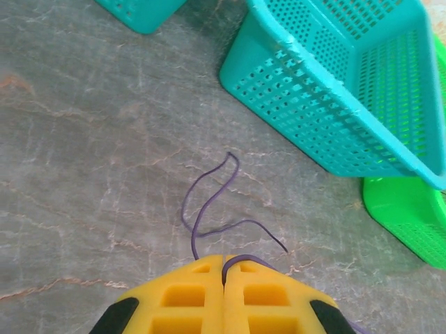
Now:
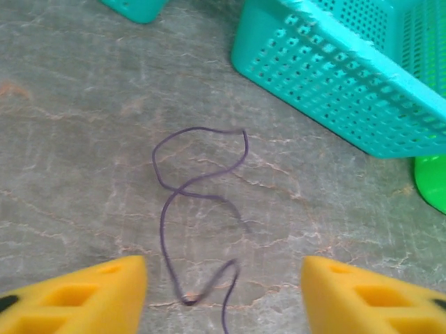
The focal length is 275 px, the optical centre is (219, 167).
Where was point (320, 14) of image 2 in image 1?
[306, 54]
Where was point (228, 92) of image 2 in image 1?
[215, 106]
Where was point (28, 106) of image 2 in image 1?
[30, 101]
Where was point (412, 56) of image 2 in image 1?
[366, 91]
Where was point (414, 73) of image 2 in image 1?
[367, 106]
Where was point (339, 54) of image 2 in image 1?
[315, 87]
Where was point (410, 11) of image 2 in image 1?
[367, 52]
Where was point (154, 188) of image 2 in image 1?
[145, 189]
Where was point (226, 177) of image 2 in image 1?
[209, 183]
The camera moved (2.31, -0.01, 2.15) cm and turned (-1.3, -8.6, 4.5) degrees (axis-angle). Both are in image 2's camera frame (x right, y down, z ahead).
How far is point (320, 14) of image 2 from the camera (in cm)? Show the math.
Match in image 1: (306, 54)
Lens distortion: small
With the camera's turn undone = (306, 54) rotated by (1.3, 8.6, -4.5) degrees = (345, 31)
Shift in x = 345 - 320 = 25 px
Pixels from centre = 345 - 219 = 126 px
Depth = (focal length * move right - pixels from centre * move ahead) / shift = (275 * 2.31 - 126 * 2.15) / 25 = (635.25 - 270.9) / 25 = 364.35 / 25 = 14.6 cm
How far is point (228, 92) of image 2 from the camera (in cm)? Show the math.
Match in image 1: (215, 106)
Lens distortion: small
With the camera's turn undone = (215, 106) rotated by (1.3, 8.6, -4.5) degrees = (251, 98)
Shift in x = 251 - 228 = 23 px
Pixels from centre = 251 - 219 = 32 px
Depth = (focal length * move right - pixels from centre * move ahead) / shift = (275 * 2.31 - 32 * 2.15) / 23 = (635.25 - 68.8) / 23 = 566.45 / 23 = 24.6 cm
